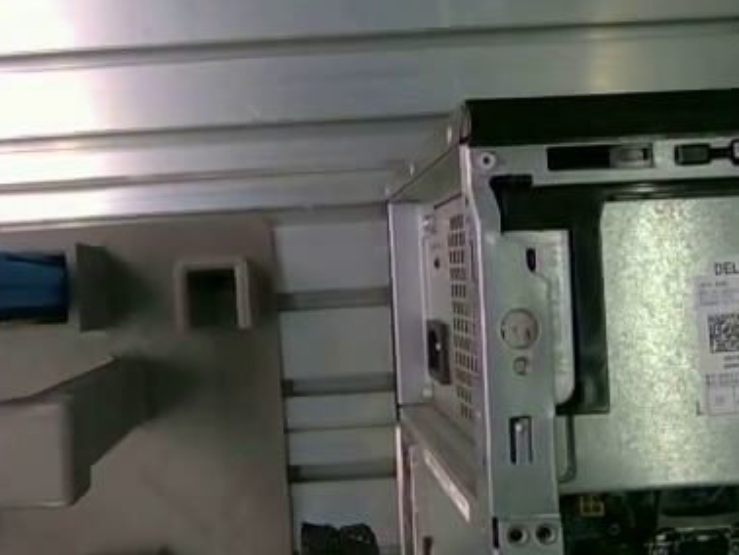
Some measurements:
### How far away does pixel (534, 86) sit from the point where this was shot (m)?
approx. 0.37 meters

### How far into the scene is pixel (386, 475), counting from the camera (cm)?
approx. 36 centimeters

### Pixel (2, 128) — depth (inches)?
approx. 14 inches

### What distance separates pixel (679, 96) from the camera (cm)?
approx. 20 centimeters

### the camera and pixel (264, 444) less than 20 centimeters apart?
no

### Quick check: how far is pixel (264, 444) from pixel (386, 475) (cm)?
approx. 6 centimeters

